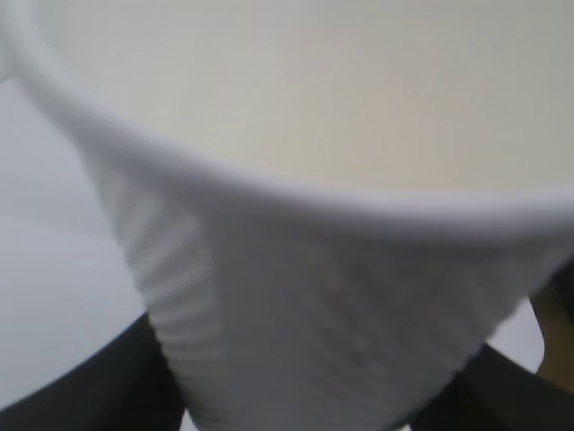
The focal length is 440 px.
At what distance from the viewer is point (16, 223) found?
1.148ft

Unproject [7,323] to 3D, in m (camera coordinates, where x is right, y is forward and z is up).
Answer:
(-0.170, 0.270, -0.074)

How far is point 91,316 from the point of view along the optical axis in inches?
11.26

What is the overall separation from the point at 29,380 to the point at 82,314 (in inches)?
1.96

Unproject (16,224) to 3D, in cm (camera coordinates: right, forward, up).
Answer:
(-21.2, 34.9, -1.8)

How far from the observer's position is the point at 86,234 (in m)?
0.346

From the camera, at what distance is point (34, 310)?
0.284m

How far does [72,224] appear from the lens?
35.5 cm

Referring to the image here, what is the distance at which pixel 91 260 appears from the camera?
32.5cm

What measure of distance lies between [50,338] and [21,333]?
18mm

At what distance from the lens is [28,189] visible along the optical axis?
38.7 centimetres

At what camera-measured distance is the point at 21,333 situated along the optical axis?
0.267 meters

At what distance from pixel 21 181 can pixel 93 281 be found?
15.2 cm

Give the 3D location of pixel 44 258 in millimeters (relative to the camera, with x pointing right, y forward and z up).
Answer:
(-176, 323, -41)

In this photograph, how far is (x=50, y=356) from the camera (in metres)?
0.258
